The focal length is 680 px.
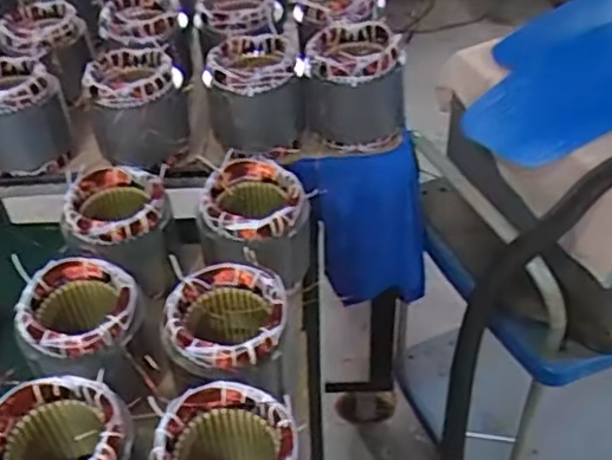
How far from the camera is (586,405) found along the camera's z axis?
1.50 metres

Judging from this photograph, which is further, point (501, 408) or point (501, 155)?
point (501, 408)

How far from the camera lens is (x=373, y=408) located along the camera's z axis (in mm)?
1660

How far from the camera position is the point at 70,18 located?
132.7 centimetres

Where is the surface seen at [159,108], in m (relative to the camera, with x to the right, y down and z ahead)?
(-0.227, -0.188, 1.054)

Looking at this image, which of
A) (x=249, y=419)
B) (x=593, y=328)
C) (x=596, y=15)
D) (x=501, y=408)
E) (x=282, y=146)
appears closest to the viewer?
(x=249, y=419)

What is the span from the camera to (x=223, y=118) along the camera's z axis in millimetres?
1158

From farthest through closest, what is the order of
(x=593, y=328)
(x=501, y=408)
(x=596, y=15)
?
(x=501, y=408)
(x=596, y=15)
(x=593, y=328)

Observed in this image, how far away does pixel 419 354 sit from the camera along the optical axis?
5.682 feet

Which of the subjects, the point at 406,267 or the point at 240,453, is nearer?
the point at 240,453

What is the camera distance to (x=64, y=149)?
46.13 inches

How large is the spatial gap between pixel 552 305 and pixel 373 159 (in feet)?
1.19

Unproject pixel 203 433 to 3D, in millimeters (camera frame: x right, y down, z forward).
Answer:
(-111, 220, 724)

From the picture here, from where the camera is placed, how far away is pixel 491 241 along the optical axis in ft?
4.06

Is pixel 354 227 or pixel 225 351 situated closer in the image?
pixel 225 351

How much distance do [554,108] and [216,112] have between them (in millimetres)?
594

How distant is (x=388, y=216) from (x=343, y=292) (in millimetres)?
182

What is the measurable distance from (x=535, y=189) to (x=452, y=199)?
354 mm

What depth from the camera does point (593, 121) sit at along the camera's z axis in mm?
1340

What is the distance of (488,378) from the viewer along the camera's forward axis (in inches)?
63.82

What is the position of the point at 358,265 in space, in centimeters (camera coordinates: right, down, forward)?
(9.6, 6.6, 127.8)

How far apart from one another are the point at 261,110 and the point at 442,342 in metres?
0.95

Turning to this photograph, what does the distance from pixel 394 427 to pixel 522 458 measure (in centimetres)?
33.7
